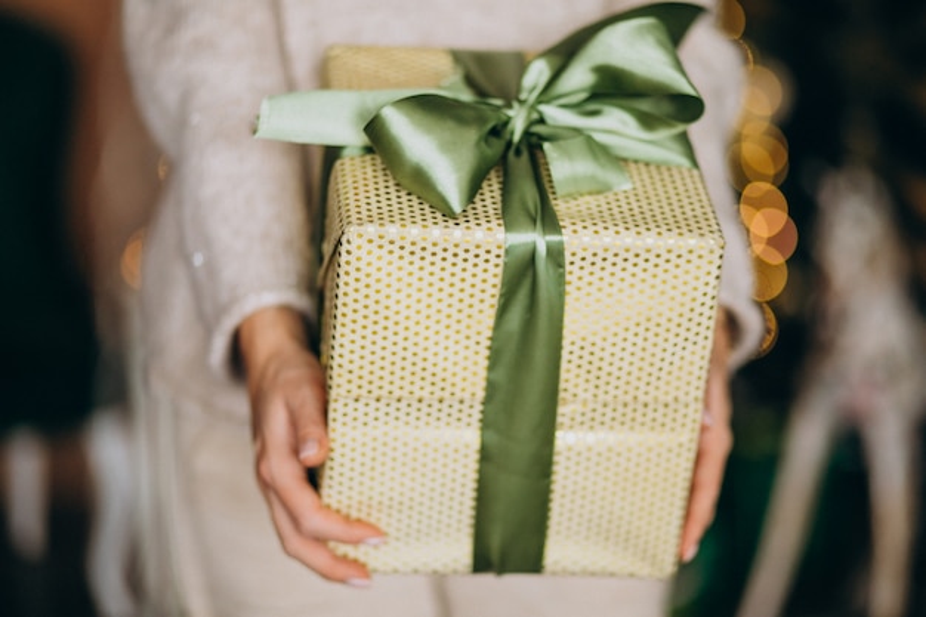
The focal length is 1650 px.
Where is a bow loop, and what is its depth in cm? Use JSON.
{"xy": [440, 147], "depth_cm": 99.0}
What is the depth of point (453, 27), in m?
1.187
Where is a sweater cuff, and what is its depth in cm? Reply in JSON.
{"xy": [240, 314], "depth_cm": 109.2}
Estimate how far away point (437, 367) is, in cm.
101.2
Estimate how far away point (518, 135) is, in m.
1.044
